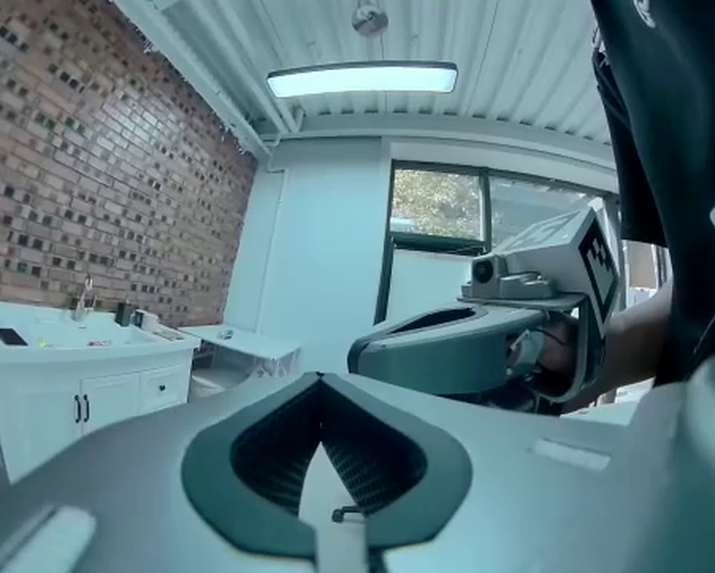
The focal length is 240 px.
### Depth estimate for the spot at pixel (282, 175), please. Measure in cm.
180.5cm

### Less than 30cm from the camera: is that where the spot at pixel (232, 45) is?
no

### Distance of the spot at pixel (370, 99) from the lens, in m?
1.435m

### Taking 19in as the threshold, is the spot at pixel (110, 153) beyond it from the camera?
yes

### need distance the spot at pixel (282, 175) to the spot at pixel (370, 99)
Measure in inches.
36.4in

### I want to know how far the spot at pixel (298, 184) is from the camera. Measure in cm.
178.1cm

